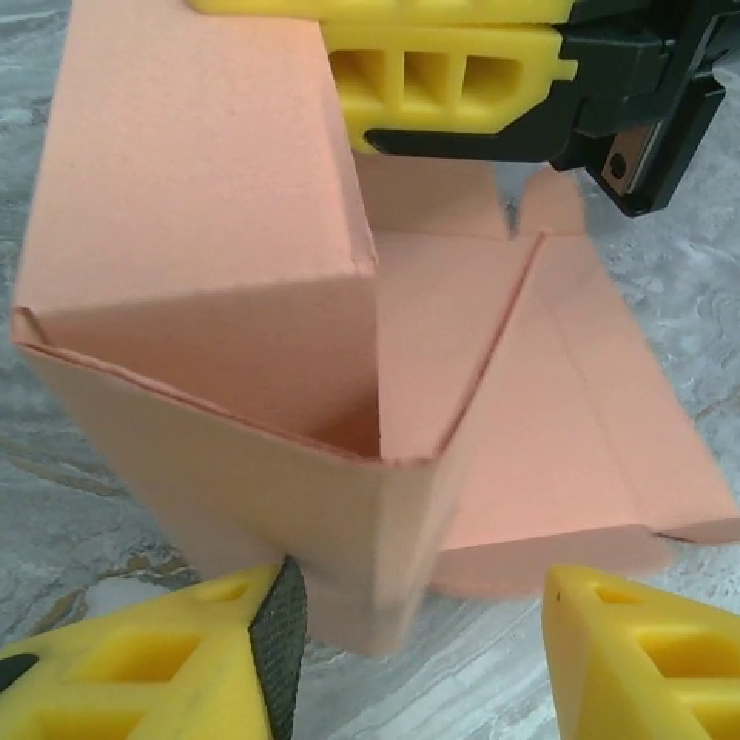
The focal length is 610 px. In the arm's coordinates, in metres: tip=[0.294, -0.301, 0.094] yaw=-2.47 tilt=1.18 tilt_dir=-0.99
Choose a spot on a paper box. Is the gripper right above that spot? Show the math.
Paper box: at (497, 387)
Going straight down, the gripper lands at: (354, 713)
Offset right in the image ≈ 0.046 m
Offset up in the image ≈ 0.111 m
Image right, in the arm's axes = (cos(yaw), sin(yaw)) = (cos(-2.47), sin(-2.47)) = (-0.783, -0.622)
Image up, in the arm's axes = (-sin(yaw), cos(yaw)) = (0.622, -0.783)
Move = offset right × image right + offset up × image up = 0.046 × (-0.783, -0.622) + 0.111 × (0.622, -0.783) = (0.033, -0.116) m
Target = tip + move = (0.294, -0.301) + (0.033, -0.116) = (0.327, -0.417) m
Distance to move = √(0.033² + (-0.116)²) = 0.121 m
Lined up (within 0.02 m)? 0.121 ≥ 0.02, so no
